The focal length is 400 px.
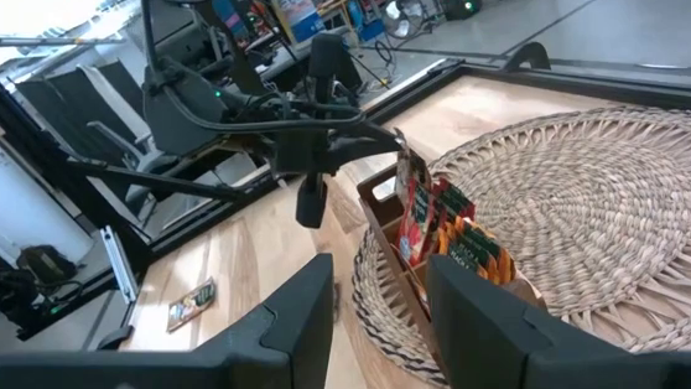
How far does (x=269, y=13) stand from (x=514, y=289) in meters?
1.084

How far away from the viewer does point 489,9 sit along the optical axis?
449.9cm

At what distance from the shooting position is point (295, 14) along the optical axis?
1131mm

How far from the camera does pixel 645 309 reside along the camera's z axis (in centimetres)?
26.2

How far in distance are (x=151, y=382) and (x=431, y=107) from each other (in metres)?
0.742

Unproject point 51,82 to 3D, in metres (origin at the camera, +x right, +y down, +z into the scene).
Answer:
(-2.514, -0.958, 3.382)

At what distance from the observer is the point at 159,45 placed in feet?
1.261

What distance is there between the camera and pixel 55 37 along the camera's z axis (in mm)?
4157

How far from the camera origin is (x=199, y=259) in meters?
0.683

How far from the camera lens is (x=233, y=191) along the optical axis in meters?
0.771

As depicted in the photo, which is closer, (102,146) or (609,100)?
(609,100)

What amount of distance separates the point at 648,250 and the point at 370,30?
17.480 ft

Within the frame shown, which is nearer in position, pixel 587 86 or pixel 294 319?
pixel 294 319

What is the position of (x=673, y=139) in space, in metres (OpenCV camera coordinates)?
(0.305, -0.051, 0.374)

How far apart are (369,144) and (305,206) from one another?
8.9 centimetres

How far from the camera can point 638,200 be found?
33.6cm

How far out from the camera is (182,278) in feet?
2.135

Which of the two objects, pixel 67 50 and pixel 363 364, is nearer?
pixel 363 364

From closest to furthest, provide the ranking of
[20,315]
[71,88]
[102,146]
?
[20,315] < [102,146] < [71,88]

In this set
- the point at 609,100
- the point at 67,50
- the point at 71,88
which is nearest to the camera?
the point at 609,100

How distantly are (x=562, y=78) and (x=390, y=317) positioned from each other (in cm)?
41.1

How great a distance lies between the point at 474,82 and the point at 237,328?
0.750 m

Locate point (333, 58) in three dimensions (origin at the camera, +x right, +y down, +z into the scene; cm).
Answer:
(-1.1, -12.0, 35.7)
